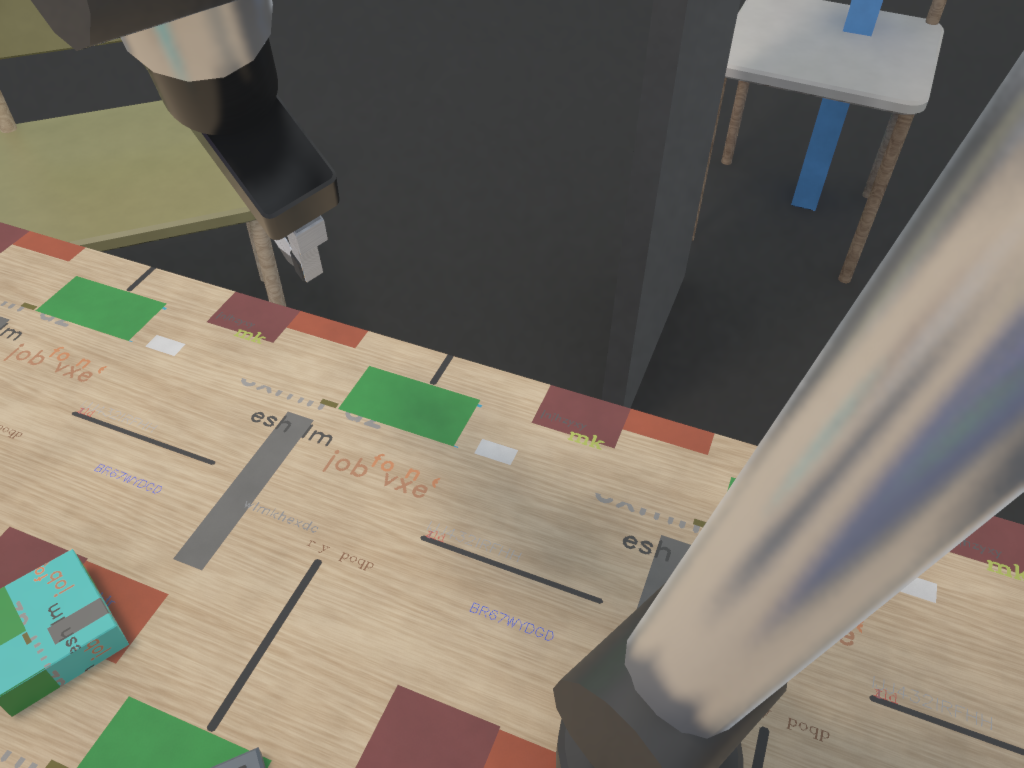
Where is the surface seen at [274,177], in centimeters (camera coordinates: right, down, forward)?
(-11.7, -10.2, 42.2)

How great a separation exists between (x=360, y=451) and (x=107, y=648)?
0.24 m

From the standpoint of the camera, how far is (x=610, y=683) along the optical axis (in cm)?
42.9

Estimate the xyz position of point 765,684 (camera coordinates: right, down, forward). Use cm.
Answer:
(10.5, 12.4, 35.5)

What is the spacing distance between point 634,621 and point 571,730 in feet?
0.24

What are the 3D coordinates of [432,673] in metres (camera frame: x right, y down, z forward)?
(-0.055, 0.200, 0.593)

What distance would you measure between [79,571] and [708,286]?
162.6 cm

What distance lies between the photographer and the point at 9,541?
0.66 meters

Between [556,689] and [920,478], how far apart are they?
28.9 centimetres

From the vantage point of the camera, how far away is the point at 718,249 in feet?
6.88

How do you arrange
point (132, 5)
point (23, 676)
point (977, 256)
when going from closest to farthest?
point (977, 256), point (132, 5), point (23, 676)

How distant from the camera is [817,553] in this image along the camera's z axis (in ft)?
0.88

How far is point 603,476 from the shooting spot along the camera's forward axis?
71.2 cm

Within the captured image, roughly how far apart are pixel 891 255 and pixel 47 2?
0.975ft

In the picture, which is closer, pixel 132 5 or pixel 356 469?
pixel 132 5

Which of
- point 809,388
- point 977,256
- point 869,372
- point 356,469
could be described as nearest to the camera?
point 977,256

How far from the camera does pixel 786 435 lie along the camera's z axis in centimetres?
26.5

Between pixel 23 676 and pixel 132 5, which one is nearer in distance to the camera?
pixel 132 5

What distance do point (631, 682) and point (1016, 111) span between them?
33.0 centimetres

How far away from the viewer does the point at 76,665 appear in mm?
581

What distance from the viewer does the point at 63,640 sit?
57.6cm

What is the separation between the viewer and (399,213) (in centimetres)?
218.4
